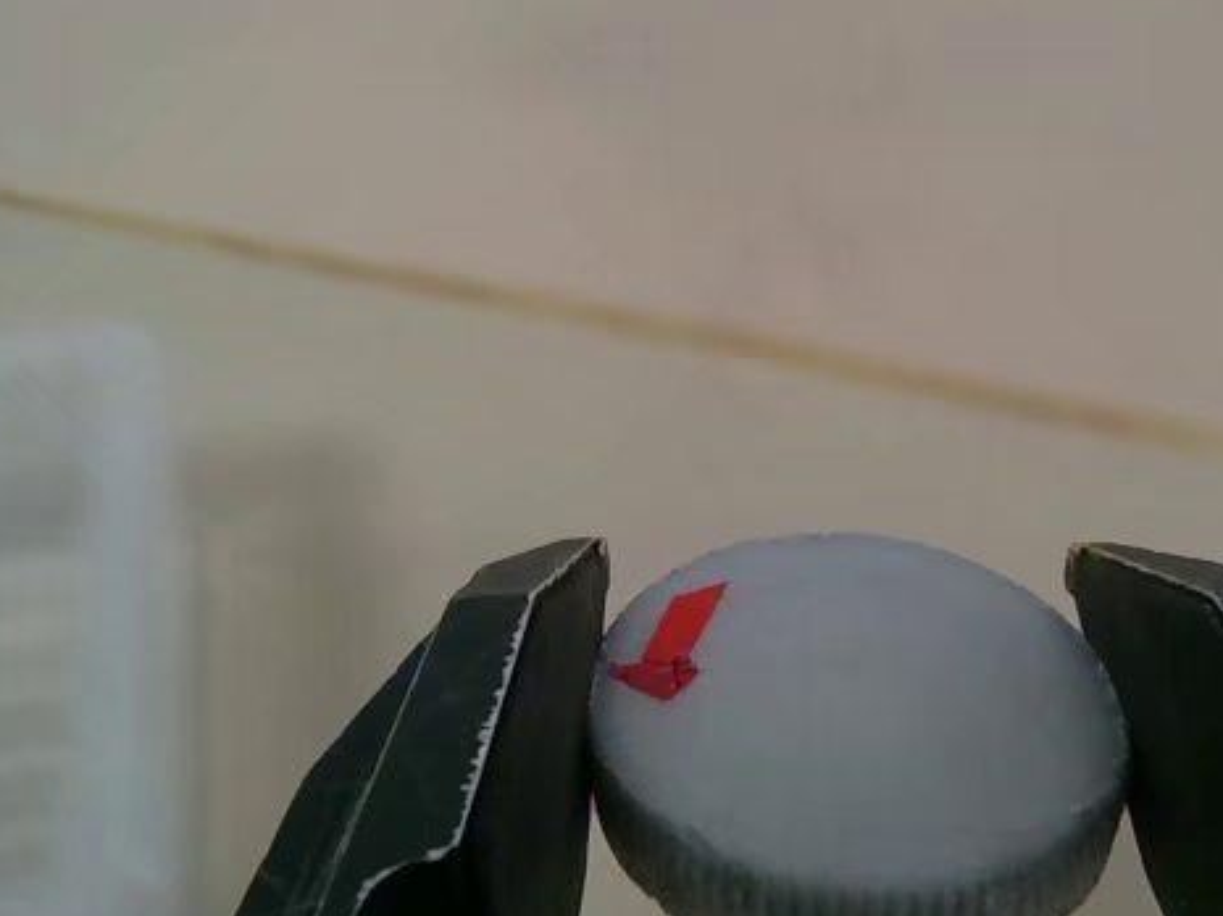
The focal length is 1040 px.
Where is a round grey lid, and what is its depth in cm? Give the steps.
Pixel: (853, 751)
Opposite edges: (593, 756), (1127, 756)
Size in pixels = 1127 - 593 = 534 px
Real size ~ 4.3 cm
Distance from the camera = focal length * real size / size in pixels = 1040 * 4.3 / 534 = 8.4 cm
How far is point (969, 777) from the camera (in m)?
0.079
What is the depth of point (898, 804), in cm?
7.7
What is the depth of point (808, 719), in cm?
8.3
